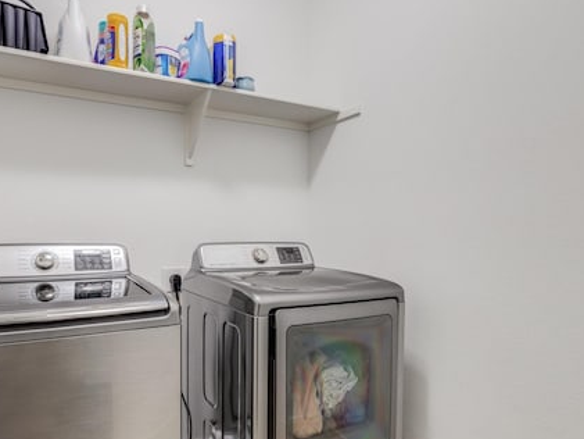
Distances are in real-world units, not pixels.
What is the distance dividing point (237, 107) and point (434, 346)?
131 centimetres

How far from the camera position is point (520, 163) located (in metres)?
1.28

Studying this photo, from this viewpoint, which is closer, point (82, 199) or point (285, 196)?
point (82, 199)

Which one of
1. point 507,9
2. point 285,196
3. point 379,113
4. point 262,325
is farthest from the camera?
point 285,196

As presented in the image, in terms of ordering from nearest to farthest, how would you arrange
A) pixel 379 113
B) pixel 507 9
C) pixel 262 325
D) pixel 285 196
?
1. pixel 262 325
2. pixel 507 9
3. pixel 379 113
4. pixel 285 196

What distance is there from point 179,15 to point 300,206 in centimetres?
113

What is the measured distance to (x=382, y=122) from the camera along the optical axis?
173 centimetres

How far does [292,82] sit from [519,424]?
5.78 feet

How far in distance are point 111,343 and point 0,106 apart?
3.65ft

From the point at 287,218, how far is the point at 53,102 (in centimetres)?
125

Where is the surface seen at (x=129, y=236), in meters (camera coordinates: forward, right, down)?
(1.57, -0.72, 0.08)

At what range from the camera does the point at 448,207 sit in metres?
1.47

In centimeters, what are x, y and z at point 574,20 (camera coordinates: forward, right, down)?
(117, 76, -55)

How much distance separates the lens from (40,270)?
112cm

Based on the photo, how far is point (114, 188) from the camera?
1538 millimetres

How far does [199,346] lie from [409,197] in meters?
1.03

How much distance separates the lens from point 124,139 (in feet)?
5.14

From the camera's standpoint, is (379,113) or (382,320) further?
(379,113)

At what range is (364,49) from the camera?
1.81 metres

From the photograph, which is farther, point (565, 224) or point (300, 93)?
point (300, 93)

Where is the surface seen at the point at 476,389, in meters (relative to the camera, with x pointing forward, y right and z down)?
(1.38, 0.61, 0.58)

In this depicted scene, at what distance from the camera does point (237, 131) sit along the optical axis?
1.89 metres

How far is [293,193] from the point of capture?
2100mm
